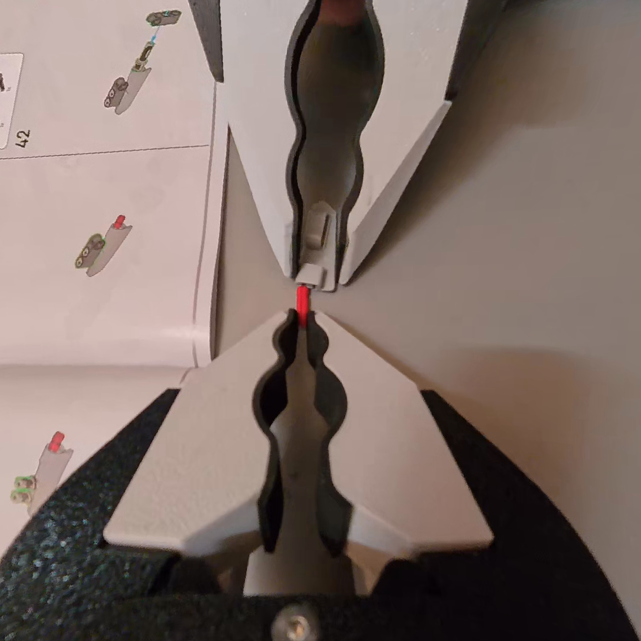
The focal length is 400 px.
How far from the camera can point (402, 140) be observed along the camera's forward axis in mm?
126

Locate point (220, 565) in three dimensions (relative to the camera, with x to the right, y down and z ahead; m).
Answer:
(-0.018, 0.043, 0.064)

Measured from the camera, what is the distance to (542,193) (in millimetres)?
165

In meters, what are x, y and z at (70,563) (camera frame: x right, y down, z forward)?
(-0.038, 0.037, 0.055)

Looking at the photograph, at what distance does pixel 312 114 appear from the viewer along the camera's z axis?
0.182m

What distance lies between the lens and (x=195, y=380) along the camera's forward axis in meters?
0.097

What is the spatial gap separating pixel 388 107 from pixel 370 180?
20 millimetres

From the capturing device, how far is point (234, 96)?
0.122m

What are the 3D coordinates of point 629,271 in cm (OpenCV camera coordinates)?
(11.2, -1.6, 15.4)

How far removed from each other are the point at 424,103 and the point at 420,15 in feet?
0.065

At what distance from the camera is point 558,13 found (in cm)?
18.9

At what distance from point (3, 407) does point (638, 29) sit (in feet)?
0.939

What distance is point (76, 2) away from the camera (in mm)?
209

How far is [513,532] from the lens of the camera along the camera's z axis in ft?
0.211

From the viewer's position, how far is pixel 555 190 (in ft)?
0.541

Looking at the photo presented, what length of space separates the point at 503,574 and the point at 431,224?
13.0 cm
